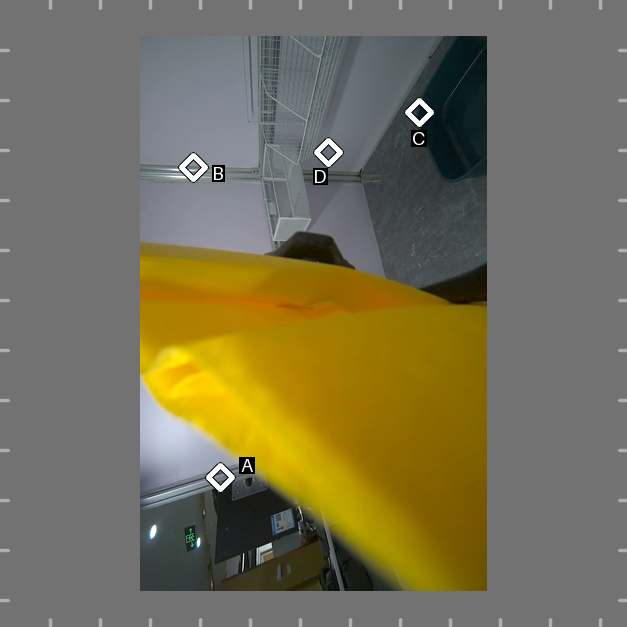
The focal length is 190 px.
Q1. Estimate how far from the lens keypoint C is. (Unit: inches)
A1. 18.3

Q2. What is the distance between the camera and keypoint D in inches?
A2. 29.3

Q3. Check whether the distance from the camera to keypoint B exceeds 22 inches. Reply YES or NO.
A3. YES

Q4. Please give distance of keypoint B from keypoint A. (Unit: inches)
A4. 40.9

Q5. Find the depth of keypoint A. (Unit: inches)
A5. 23.0

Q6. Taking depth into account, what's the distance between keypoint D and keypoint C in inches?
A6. 13.9

